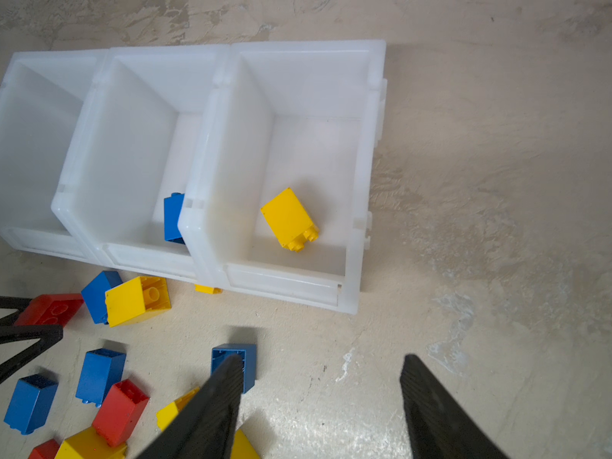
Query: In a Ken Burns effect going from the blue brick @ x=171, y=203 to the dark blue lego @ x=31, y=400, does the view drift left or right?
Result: Left.
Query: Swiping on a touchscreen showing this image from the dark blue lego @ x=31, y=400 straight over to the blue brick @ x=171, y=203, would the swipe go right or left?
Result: Right.
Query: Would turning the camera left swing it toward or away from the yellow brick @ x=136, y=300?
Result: Toward.
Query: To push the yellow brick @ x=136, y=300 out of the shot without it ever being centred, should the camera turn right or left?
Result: Right.
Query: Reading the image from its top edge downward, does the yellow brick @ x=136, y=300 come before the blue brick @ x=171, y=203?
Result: No.
